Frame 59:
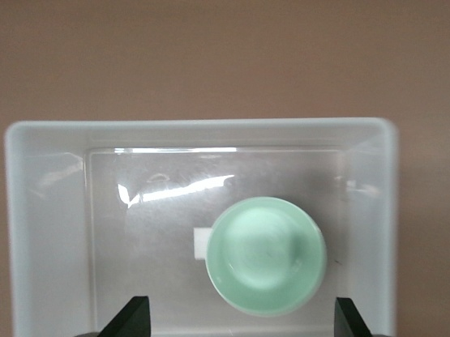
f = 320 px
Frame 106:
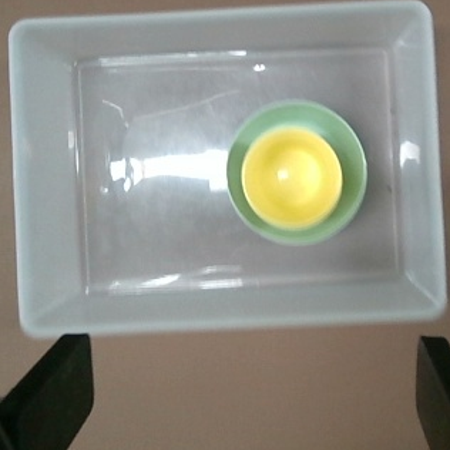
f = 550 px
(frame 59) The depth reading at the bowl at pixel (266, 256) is 365 millimetres.
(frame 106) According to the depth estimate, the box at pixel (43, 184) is 445 millimetres from the camera.
